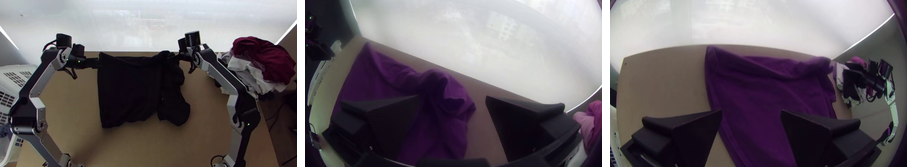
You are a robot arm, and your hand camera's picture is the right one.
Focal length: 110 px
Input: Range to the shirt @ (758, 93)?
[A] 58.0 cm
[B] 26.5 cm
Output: B
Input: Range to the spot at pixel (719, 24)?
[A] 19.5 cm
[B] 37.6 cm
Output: B
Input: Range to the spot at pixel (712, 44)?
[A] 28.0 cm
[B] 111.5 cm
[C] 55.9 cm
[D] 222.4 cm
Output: A
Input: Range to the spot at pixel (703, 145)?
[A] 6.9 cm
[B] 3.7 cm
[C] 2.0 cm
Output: A
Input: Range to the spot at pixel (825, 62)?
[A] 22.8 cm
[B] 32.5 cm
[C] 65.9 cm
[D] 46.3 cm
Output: B
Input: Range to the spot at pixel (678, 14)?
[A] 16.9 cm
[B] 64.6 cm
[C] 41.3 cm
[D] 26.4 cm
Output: D
